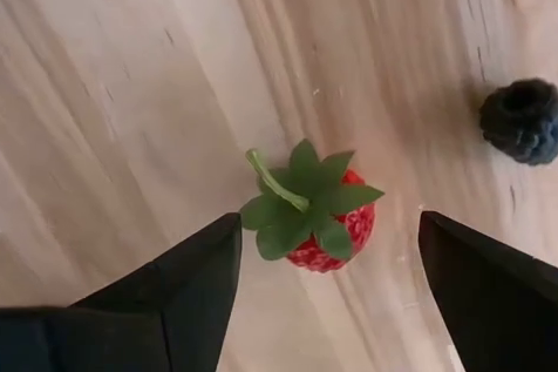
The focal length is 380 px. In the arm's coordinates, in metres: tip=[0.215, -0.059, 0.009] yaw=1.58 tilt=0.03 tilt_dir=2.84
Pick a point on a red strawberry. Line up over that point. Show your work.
Red strawberry: at (320, 227)
Going straight down, the gripper lands at: (334, 220)
Error right in the picture ~ -0.004 m
Error up in the picture ~ -0.002 m
Picture right, in the arm's axes = (cos(yaw), sin(yaw)) = (cos(1.58), sin(1.58)) = (-0.009, 1.000)
Picture up, in the arm's axes = (-sin(yaw), cos(yaw)) = (-1.000, -0.009)
Move = error right * picture right + error up * picture up = -0.004 * (-0.009, 1.000) + (-0.002) * (-1.000, -0.009) = (0.002, -0.004) m
Goal = tip + move = (0.215, -0.059) + (0.002, -0.004) = (0.217, -0.063) m
Distance to move = sqrt(0.002**2 + (-0.004)**2) = 0.004 m
Lined up already (within 0.02 m)? 0.004 < 0.02, so yes
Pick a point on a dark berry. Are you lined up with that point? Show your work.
Dark berry: at (523, 121)
Going straight down, the gripper lands at: (334, 220)
Error right in the picture ~ 0.050 m
Error up in the picture ~ 0.031 m
Picture right, in the arm's axes = (cos(yaw), sin(yaw)) = (cos(1.58), sin(1.58)) = (-0.009, 1.000)
Picture up, in the arm's axes = (-sin(yaw), cos(yaw)) = (-1.000, -0.009)
Move = error right * picture right + error up * picture up = 0.050 * (-0.009, 1.000) + 0.031 * (-1.000, -0.009) = (-0.031, 0.050) m
Goal = tip + move = (0.215, -0.059) + (-0.031, 0.050) = (0.184, -0.009) m
Distance to move = sqrt((-0.031)**2 + 0.050**2) = 0.059 m
Lined up (within 0.02 m)? 0.059 >= 0.02, so no
